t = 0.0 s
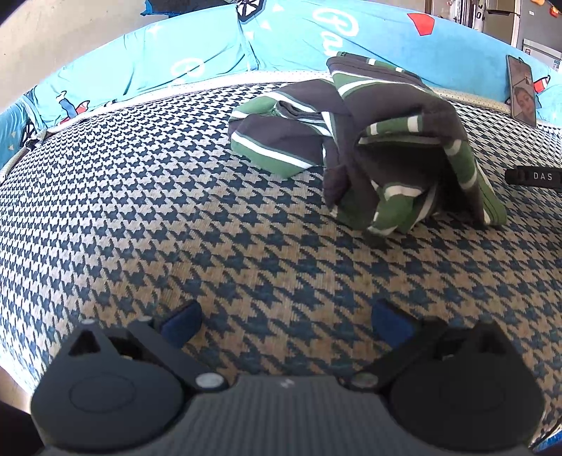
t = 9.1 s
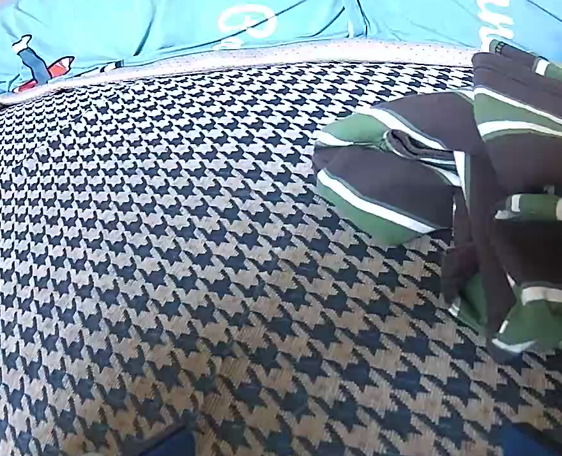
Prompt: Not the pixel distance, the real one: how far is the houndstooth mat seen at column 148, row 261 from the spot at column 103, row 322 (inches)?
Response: From the houndstooth mat seen at column 148, row 261 to the spot at column 103, row 322 it is 2.2 inches.

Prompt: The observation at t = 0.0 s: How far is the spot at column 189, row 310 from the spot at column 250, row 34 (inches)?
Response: The actual distance between the spot at column 189, row 310 and the spot at column 250, row 34 is close to 22.7 inches.

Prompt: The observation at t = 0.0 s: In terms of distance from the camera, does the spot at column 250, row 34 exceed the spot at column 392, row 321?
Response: yes

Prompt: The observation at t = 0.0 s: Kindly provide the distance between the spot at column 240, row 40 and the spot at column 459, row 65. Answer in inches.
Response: distance from the spot at column 240, row 40 to the spot at column 459, row 65 is roughly 21.8 inches

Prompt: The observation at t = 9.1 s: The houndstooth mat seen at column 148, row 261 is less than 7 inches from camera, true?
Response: no

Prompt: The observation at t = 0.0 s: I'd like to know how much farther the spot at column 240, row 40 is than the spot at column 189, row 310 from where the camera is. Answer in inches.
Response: The spot at column 240, row 40 is farther from the camera than the spot at column 189, row 310 by 12.3 inches.

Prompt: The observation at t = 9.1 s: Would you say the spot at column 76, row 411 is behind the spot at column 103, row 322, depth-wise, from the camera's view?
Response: no

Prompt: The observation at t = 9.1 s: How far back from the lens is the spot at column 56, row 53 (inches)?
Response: The distance between the lens and the spot at column 56, row 53 is 25.9 inches.

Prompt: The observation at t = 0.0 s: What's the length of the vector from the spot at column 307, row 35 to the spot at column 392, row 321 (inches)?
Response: From the spot at column 307, row 35 to the spot at column 392, row 321 it is 23.2 inches.

